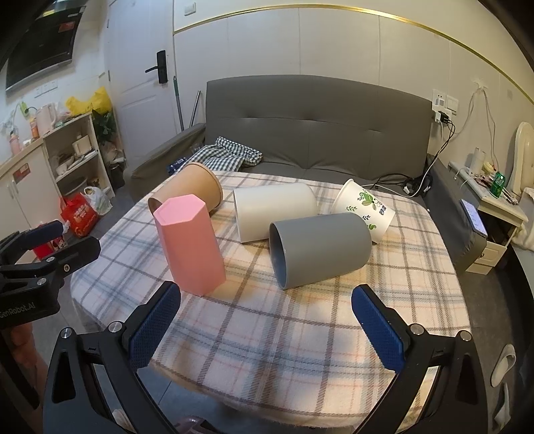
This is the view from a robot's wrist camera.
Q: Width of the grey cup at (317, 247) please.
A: 6.6 centimeters.
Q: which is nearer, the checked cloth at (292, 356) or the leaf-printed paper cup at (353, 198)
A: The checked cloth.
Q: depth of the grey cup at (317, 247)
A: 18.7 centimeters.
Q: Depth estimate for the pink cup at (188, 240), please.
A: 17.4 centimeters.
